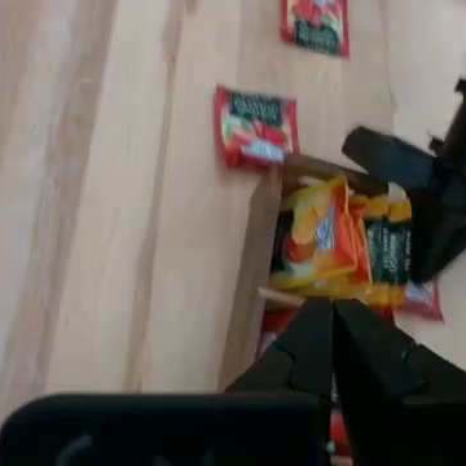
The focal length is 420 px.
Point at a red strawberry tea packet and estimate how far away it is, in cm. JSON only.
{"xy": [256, 130], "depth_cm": 31.0}
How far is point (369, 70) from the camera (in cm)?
38.1
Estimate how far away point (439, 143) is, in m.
0.290
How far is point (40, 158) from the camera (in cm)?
25.5
